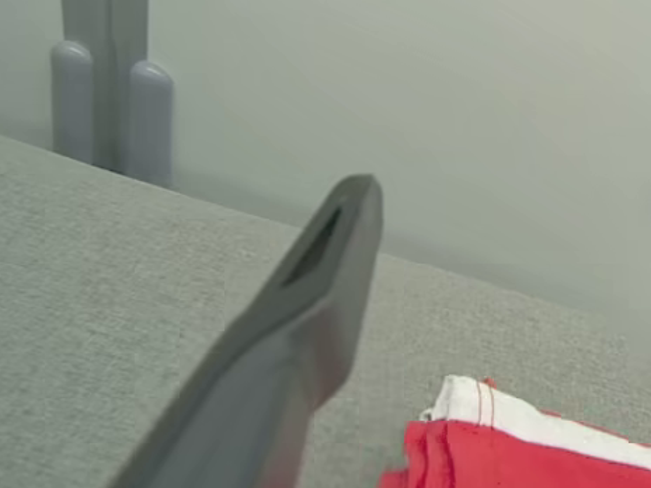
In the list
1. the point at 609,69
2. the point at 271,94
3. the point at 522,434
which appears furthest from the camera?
the point at 271,94

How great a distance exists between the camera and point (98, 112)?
72.4 cm

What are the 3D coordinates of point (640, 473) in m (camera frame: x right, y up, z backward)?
(0.129, -0.096, -0.280)

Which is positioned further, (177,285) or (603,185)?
(603,185)

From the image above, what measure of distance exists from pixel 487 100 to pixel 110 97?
363 mm

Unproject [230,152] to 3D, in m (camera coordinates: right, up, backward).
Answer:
(-0.089, 0.092, -0.720)

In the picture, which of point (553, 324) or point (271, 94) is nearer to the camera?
point (553, 324)

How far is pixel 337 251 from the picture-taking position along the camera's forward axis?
0.306ft

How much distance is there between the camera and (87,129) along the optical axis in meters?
0.736

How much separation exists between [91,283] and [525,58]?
15.57 inches

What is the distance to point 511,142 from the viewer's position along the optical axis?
0.631 m

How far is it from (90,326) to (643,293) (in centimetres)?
58.6

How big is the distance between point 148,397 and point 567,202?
0.478m

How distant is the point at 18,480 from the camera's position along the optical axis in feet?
0.900

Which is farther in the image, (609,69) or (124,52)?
(124,52)

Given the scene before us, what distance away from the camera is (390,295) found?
0.369 metres

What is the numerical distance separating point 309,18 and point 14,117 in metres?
0.332

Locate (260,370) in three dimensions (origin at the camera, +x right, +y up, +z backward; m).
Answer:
(-0.006, -0.013, -0.080)

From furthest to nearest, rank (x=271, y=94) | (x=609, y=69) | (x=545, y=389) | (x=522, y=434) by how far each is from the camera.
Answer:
1. (x=271, y=94)
2. (x=609, y=69)
3. (x=545, y=389)
4. (x=522, y=434)

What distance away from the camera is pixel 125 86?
701 mm

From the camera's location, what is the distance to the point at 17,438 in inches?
11.21

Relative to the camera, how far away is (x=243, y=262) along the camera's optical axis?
1.204 ft

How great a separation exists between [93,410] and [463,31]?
41.5cm
